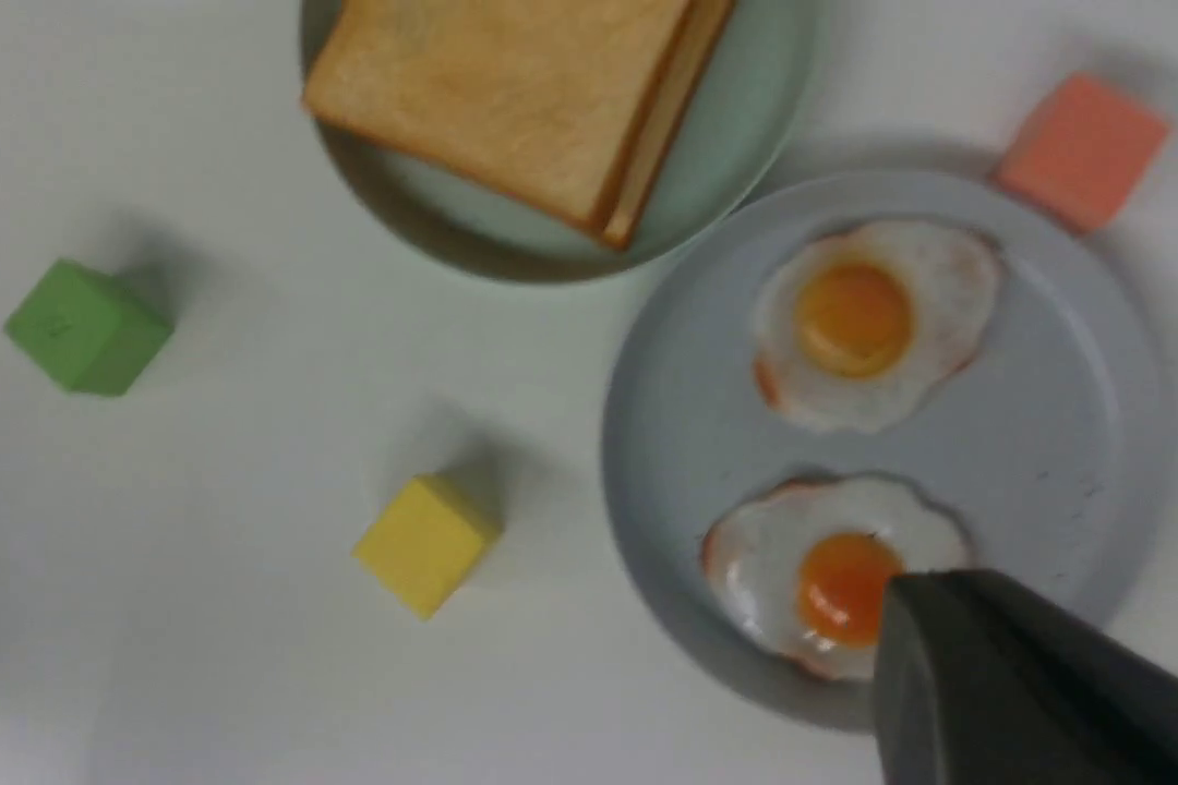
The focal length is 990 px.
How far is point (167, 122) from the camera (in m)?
0.39
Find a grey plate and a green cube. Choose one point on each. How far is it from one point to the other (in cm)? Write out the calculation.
Grey plate: pixel (1035, 445), depth ≈ 34.7 cm
Green cube: pixel (84, 328), depth ≈ 35.4 cm
Offset across the image ≈ 33.7 cm
Depth offset = 35.4 − 34.7 = 0.7 cm
Straight-line distance = √(offset across the image² + depth offset²) = √(33.7² + 0.7²) = 33.7 cm
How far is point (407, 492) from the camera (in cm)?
33.7
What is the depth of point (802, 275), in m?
0.35
